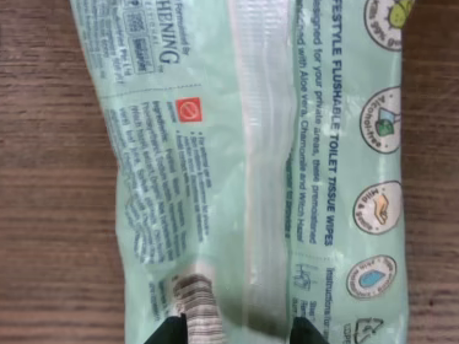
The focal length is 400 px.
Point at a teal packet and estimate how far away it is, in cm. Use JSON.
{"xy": [355, 1], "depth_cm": 8.6}
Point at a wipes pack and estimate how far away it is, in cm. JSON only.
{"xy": [243, 57], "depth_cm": 9.1}
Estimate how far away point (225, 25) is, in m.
0.090
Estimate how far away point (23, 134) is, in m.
0.115
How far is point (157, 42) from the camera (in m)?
0.092
